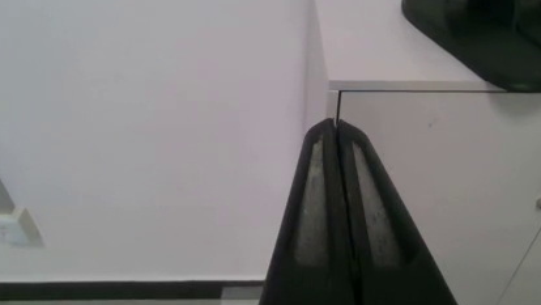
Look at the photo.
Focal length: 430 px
### Measure the straight-line distance from the surface at x=3, y=104 to the surface at x=37, y=4. I need it in cm. A rough figure will do.
It comes to 17cm.

### Judging from the image, how far is the surface at x=430, y=181 from the surface at x=234, y=58, in cm? A rough figure will do.
Roughly 33cm in a straight line.

### How far back from the lens is the surface at x=430, y=181, in cm? A rough figure will do.
Looks like 37cm.

### Which is farther away in this picture, the surface at x=11, y=136 or the surface at x=374, y=111?
The surface at x=11, y=136 is the more distant one.

### Does the camera see the surface at x=468, y=34 from a shorter distance than the surface at x=37, y=4?
yes

